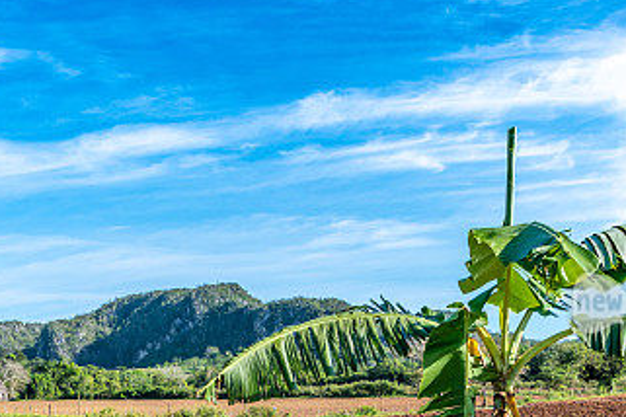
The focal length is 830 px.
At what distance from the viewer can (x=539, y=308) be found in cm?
565

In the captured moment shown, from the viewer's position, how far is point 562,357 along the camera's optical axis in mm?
45948

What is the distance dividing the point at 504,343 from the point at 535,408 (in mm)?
27625

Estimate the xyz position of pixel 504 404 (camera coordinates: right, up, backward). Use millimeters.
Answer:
(1261, -1323, -5565)

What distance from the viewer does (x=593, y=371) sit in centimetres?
4720

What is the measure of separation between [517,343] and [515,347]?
5 centimetres

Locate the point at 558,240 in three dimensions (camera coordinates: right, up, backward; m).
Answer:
(1.43, -0.21, -5.07)

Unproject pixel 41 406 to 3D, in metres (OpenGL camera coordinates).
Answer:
(-15.59, -11.41, -45.31)

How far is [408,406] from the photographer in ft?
116

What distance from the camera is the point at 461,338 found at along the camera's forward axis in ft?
16.9

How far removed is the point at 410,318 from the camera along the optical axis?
5.92m

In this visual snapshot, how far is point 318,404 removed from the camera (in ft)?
134

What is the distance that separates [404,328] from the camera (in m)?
5.95

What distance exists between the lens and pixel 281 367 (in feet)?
19.3

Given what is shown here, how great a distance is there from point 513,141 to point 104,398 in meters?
49.8
